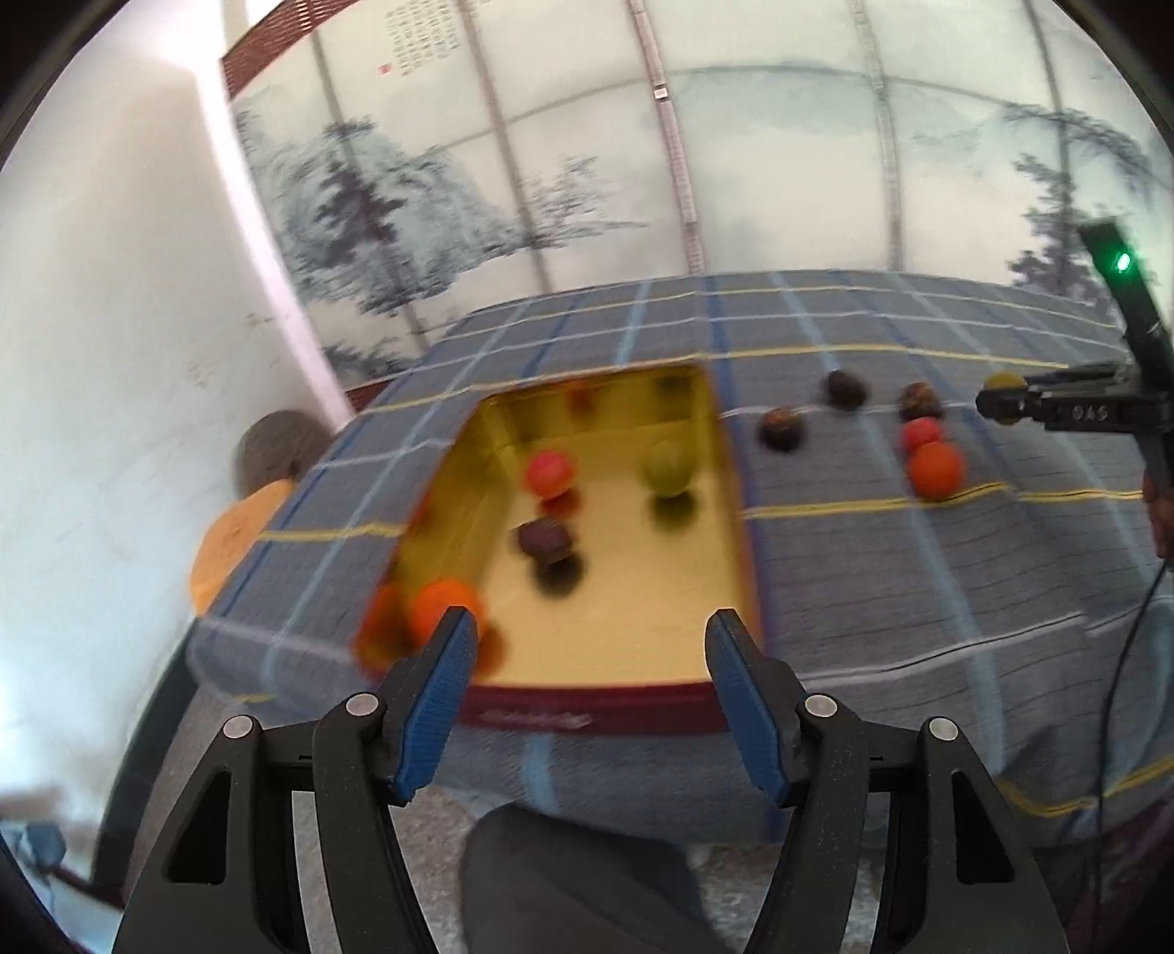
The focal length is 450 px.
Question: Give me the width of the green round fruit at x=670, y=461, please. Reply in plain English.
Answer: Close to 3 centimeters.

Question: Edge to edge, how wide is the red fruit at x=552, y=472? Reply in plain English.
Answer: I'd put it at 3 centimeters.

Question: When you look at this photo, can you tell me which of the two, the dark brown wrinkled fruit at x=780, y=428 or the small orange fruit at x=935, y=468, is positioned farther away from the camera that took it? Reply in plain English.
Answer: The dark brown wrinkled fruit sits farther back.

